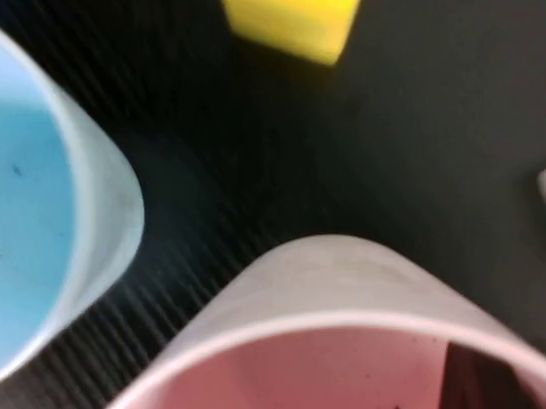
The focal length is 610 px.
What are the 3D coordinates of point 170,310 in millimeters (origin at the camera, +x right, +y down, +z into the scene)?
(-32, 34, 191)

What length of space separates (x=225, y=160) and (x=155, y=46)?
0.139 ft

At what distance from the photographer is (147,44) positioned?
0.194 m

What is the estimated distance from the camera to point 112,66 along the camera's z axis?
0.635 feet

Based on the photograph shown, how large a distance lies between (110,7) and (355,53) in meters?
0.079

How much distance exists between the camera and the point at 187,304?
191mm

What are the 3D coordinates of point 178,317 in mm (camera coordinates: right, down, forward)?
(-30, 36, 190)

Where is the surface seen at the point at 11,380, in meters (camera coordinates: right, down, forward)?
(-0.082, 0.056, 0.191)

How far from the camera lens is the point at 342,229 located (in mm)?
191

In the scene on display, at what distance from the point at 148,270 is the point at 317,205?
57 mm

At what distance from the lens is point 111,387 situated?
0.190 metres

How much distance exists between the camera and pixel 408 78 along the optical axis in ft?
0.633

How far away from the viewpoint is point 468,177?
191 mm

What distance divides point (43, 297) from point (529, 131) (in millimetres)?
157

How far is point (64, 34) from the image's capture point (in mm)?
194

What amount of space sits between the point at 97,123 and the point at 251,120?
0.159 feet

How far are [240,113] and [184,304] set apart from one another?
63 mm

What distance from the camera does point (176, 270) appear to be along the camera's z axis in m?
0.192
